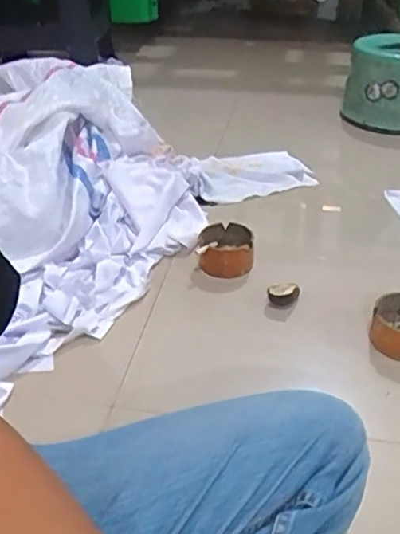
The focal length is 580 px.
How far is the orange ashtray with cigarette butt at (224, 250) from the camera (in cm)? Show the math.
Endpoints: (195, 249), (254, 249)
Real size: about 9.0 cm
Size in the image = 254 - 195 = 59 px
Depth = focal length * real size / size in the image = 580 * 9.0 / 59 = 88.5 cm
